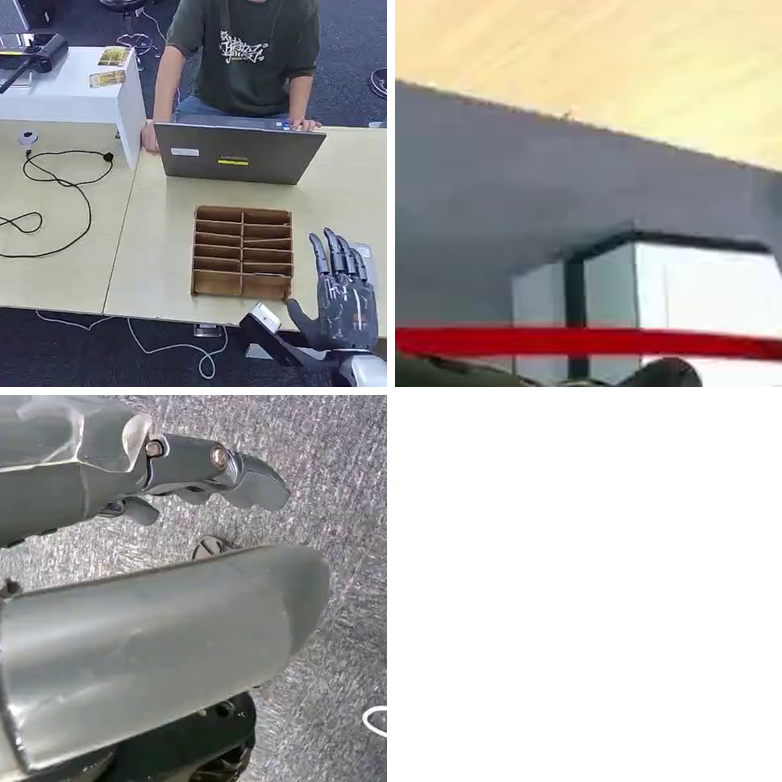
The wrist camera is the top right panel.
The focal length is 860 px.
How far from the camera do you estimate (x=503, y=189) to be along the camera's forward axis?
342.7 centimetres

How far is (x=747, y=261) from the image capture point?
14.005ft

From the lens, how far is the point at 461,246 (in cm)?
415.3

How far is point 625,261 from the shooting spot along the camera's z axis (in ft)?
13.093

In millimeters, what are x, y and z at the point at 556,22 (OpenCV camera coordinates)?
(-15, -97, 509)

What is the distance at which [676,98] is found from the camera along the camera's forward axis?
2.039 feet

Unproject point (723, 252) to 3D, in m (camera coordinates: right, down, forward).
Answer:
(0.668, 0.294, 4.208)

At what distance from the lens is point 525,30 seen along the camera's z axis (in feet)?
1.704

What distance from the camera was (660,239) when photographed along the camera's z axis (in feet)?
13.241

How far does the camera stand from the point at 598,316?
4230 mm

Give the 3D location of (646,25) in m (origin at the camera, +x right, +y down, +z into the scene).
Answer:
(0.036, -0.099, 0.514)

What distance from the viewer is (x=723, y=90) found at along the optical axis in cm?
61.2
